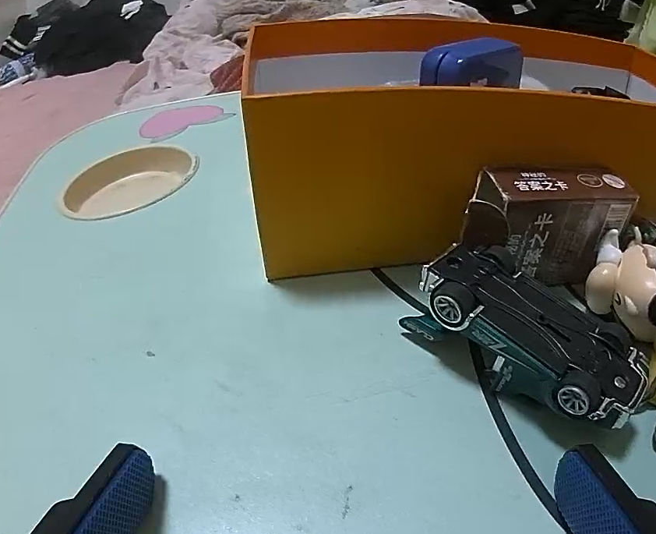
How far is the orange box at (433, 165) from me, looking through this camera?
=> The range from the camera to the orange box at (433, 165) is 15.0cm.
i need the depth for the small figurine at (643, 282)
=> The depth of the small figurine at (643, 282) is 12.9cm.
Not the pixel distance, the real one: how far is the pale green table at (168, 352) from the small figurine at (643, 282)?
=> Measured in 3D, the distance from the pale green table at (168, 352) to the small figurine at (643, 282) is 15.5cm.
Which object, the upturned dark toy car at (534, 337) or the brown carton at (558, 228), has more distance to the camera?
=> Of the upturned dark toy car at (534, 337) and the brown carton at (558, 228), the camera is farther from the brown carton.
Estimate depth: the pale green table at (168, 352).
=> The pale green table at (168, 352) lies at roughly 15.0cm from the camera.
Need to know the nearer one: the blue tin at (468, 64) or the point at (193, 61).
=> Of the blue tin at (468, 64) and the point at (193, 61), the shallower in depth is the blue tin at (468, 64).
